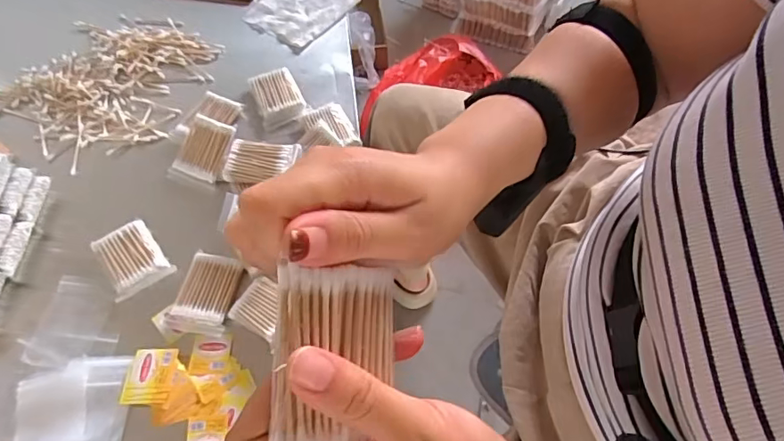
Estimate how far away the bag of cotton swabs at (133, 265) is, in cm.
58.6
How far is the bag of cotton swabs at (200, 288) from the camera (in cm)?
57.0
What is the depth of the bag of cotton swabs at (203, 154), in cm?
64.6
